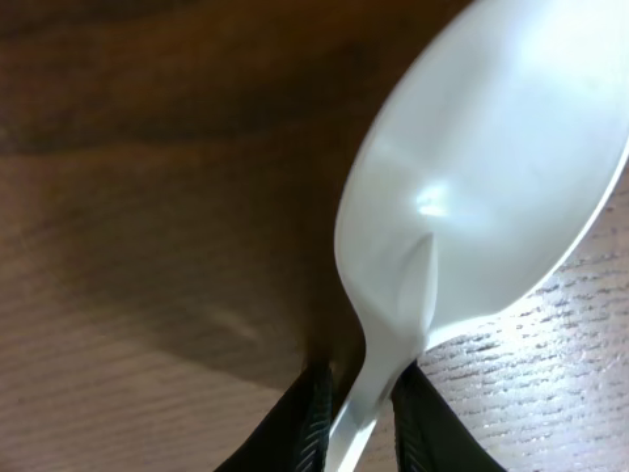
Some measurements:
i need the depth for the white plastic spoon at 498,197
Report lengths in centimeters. 6.6 centimeters.
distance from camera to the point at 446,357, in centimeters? 8.9 centimeters.
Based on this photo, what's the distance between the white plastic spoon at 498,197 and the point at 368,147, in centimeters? 2.3 centimeters.
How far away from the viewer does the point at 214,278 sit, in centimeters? 8.5 centimeters.
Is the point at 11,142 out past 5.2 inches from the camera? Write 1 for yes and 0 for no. 0
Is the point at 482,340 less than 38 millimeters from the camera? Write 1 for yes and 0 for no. 0
